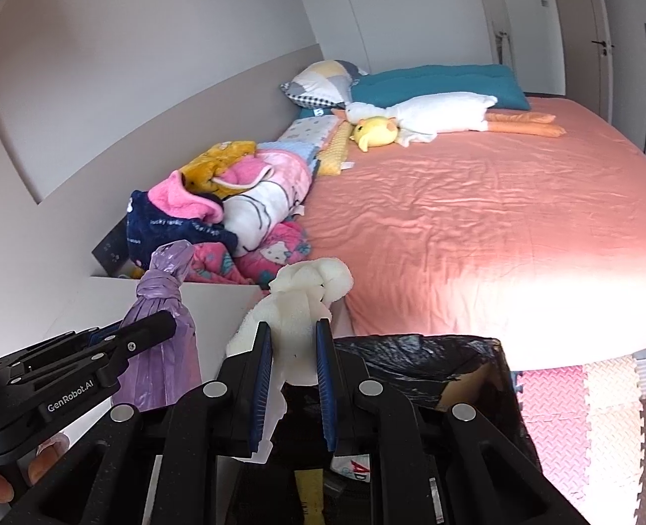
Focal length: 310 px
**From this vantage point, how far off is the surface at (x=310, y=434) in centimeters?**
approximately 47.1 cm

**Distance of the surface at (x=253, y=16) from camera < 70 cm?**
no

**What's the additional depth of the surface at (x=142, y=136) compared with the surface at (x=168, y=284) in centimeters?**
approximately 52.1 cm

**Check which of the surface at (x=522, y=385) and the surface at (x=77, y=290) is farther from the camera.**
the surface at (x=522, y=385)

**Q: distance between the surface at (x=168, y=284) and the surface at (x=142, y=136) in centimeters?**
approximately 76.4 cm

**What distance separates the surface at (x=536, y=104) from the camera in centimeters?**
approximately 131.9 cm

